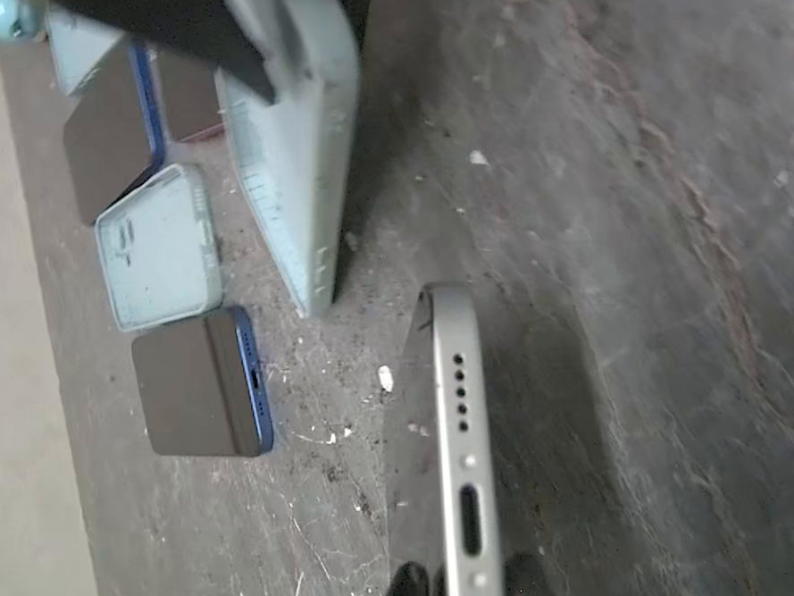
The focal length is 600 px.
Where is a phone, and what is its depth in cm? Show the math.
Location: (194, 358)
Edges: (188, 320), (215, 455)
Span in pixels = sqrt((215 - 188)**2 + (455 - 320)**2) = 138 px
Physical span ~ 7.1 cm
Distance = focal length * physical span / span in pixels = 600 * 7.1 / 138 = 30.9 cm
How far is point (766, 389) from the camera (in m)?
0.132
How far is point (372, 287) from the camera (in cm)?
22.3
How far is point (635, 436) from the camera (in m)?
0.156
